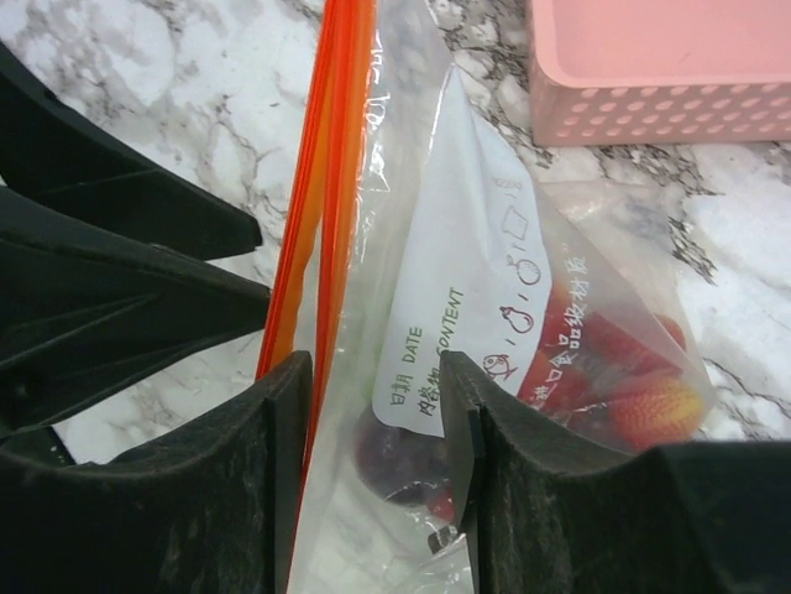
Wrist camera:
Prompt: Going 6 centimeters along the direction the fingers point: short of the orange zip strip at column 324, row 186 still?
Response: nope

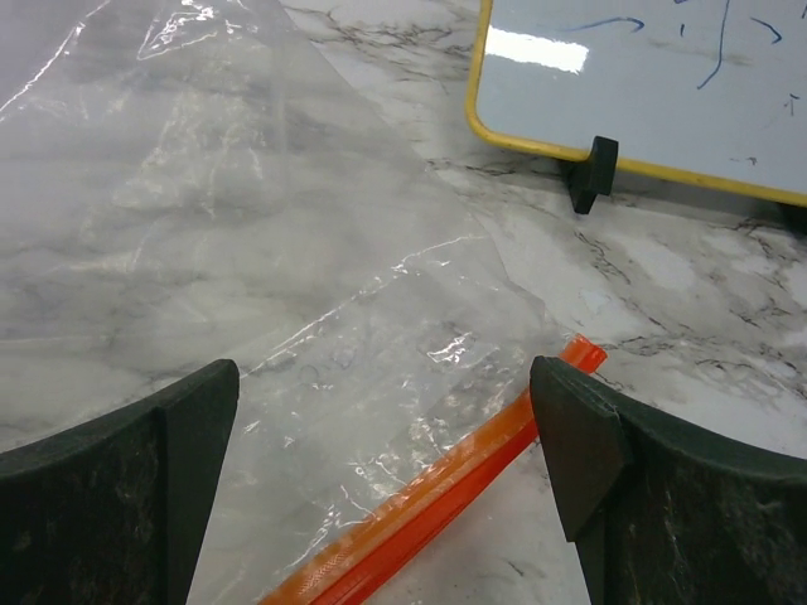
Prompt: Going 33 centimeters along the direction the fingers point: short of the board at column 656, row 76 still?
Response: nope

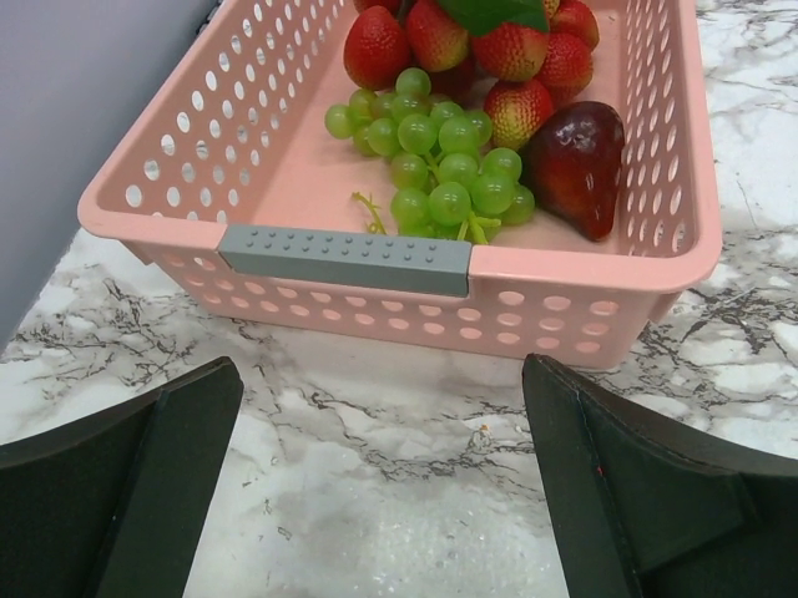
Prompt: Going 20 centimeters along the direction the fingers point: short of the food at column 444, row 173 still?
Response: nope

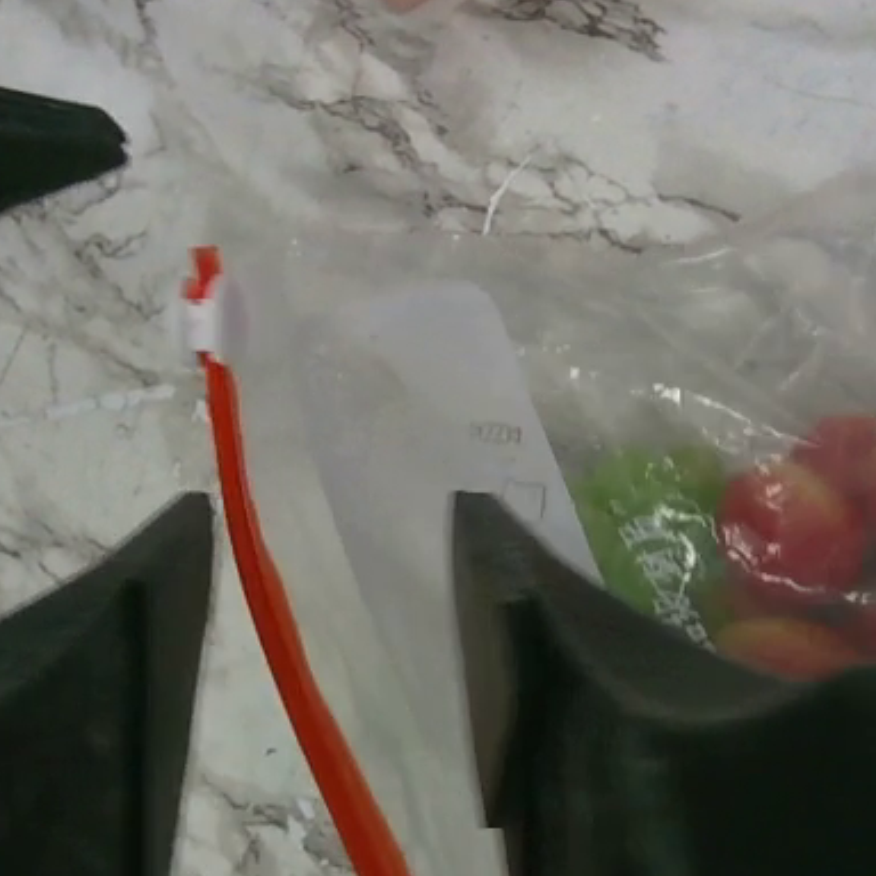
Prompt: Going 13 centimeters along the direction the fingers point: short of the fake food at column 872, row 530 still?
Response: nope

